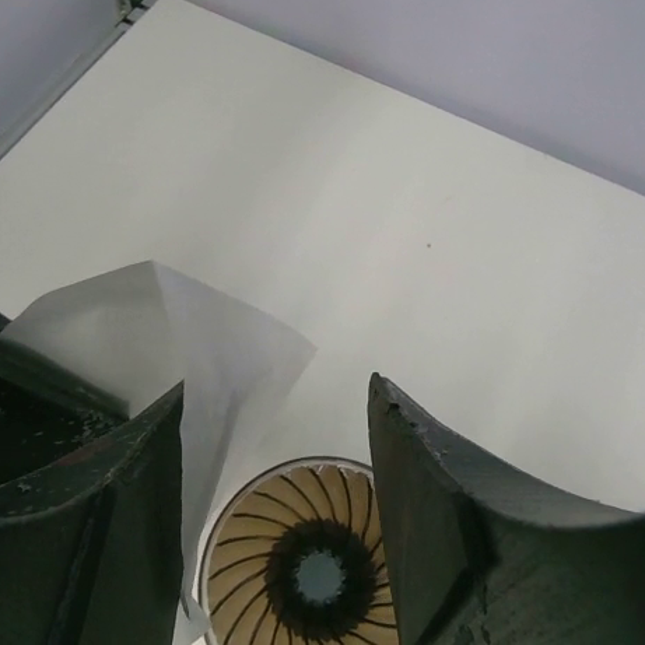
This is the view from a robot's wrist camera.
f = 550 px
Operator: What's the distance from my viewpoint to the dripper at (308, 568), in millimeters? Tell me briefly.
Robot: Along the camera's viewing axis, the dripper at (308, 568) is 297 mm out.
